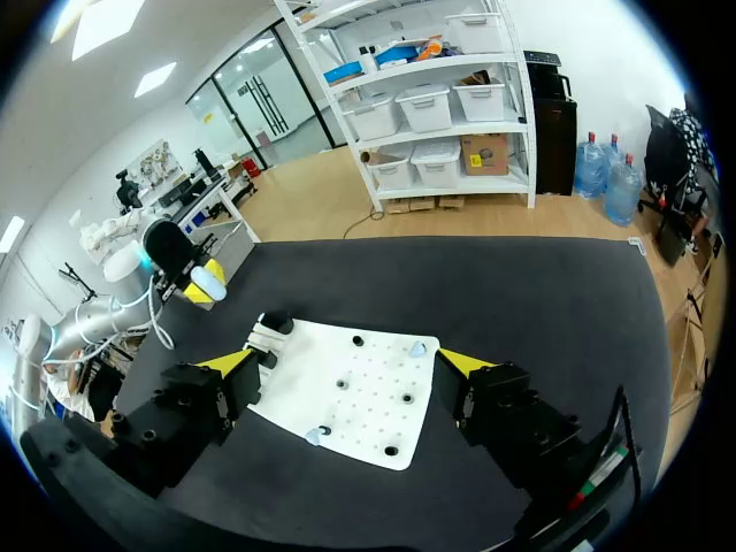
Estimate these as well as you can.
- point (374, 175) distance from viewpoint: 168 centimetres
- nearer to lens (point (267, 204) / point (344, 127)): Point (344, 127)
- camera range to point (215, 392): 7 centimetres
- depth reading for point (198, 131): 365 centimetres
